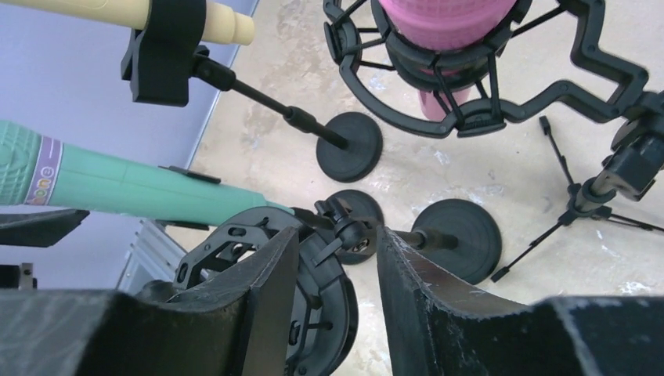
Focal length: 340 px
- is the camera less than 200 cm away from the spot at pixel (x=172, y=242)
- yep
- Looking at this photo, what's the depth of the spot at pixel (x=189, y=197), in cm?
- 21.9 cm
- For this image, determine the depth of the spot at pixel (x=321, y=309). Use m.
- 0.179 m
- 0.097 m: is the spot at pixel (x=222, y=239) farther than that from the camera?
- yep
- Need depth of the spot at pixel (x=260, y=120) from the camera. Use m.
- 0.637 m
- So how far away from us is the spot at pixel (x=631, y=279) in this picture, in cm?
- 33.5 cm
